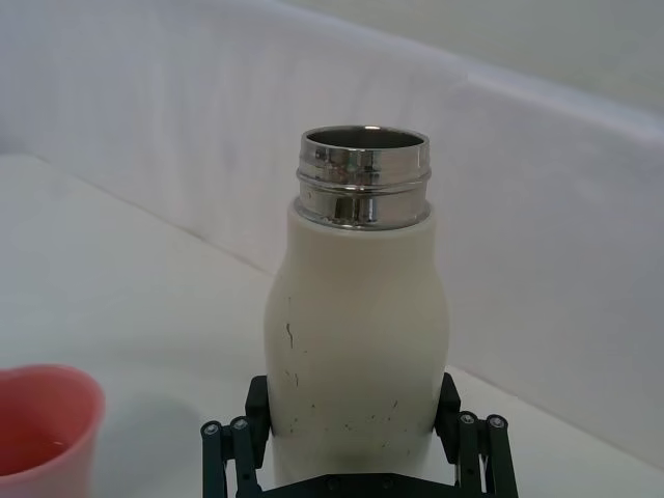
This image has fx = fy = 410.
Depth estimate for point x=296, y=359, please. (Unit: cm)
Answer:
It's about 13.1 cm away.
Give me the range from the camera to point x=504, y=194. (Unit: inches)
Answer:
Its depth is about 14.7 in.
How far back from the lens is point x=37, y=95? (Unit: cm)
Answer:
Depth: 57.1 cm.
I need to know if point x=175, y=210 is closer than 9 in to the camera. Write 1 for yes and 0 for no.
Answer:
0
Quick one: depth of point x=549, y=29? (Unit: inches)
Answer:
About 14.0 in from the camera.
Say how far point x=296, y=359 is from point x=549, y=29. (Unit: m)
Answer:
Straight line: 0.381 m.
